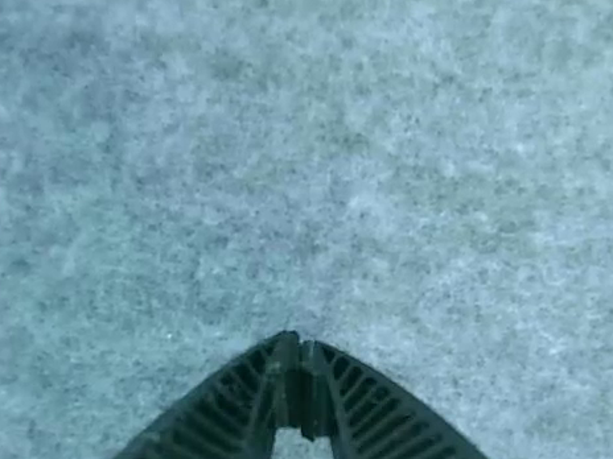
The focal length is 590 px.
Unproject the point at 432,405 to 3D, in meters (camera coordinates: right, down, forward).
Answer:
(0.028, 0.040, 0.131)

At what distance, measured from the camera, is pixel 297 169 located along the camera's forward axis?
0.14 metres

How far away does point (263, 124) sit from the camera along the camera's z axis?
13.9cm

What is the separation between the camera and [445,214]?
0.439ft

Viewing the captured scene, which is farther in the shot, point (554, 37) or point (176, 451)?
point (554, 37)

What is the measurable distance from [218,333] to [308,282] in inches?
0.91

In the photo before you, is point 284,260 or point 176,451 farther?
point 284,260

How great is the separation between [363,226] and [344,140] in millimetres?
20

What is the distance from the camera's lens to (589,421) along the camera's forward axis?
0.13 m

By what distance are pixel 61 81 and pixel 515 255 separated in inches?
4.40

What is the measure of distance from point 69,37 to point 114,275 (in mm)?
56

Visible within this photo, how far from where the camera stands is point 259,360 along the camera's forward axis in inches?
4.55

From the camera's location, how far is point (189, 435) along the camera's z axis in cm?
9.4

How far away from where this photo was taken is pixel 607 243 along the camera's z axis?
0.429 feet

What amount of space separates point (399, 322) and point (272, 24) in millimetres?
75

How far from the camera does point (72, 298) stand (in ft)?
0.46

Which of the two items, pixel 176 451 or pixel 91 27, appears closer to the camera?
pixel 176 451

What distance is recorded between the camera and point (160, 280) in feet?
0.45

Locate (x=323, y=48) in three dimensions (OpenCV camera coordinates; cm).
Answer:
(0.4, -4.2, 13.9)

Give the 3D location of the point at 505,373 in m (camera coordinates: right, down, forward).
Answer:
(0.045, 0.032, 0.130)

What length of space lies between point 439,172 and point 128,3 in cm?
8.2
